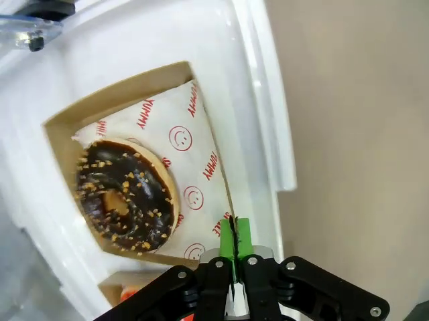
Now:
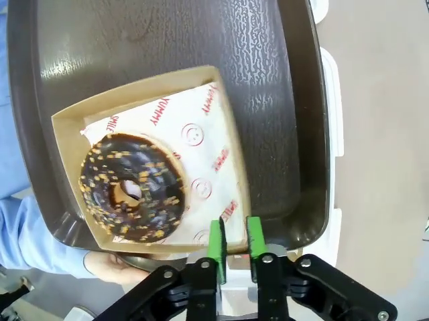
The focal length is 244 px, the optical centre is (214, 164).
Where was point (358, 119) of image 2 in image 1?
[327, 105]
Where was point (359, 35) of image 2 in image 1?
out of view
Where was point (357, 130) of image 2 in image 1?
[326, 128]
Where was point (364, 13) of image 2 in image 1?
out of view
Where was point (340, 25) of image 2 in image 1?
out of view
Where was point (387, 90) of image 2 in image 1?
[380, 42]
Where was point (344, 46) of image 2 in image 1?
out of view
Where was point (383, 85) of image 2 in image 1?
[371, 33]
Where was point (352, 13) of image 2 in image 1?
out of view
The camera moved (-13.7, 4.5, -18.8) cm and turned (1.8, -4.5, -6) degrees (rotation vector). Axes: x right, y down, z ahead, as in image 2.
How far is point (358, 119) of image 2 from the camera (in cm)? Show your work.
Match in image 1: (327, 105)
Lens distortion: too large to triangulate
Estimated depth ≈ 35.8 cm
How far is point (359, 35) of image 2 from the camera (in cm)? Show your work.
Match in image 1: out of view, so can't triangulate
Estimated depth ≈ 31.4 cm
